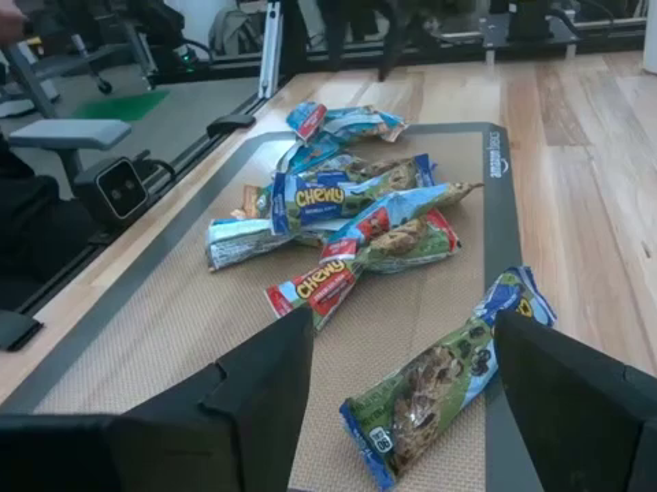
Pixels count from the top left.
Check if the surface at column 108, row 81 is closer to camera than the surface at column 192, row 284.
no
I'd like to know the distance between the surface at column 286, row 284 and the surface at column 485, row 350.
about 12.5 cm
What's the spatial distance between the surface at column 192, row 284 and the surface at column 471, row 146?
about 28.7 cm
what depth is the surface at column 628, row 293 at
about 24.8 cm
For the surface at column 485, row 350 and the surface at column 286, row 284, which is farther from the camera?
the surface at column 286, row 284
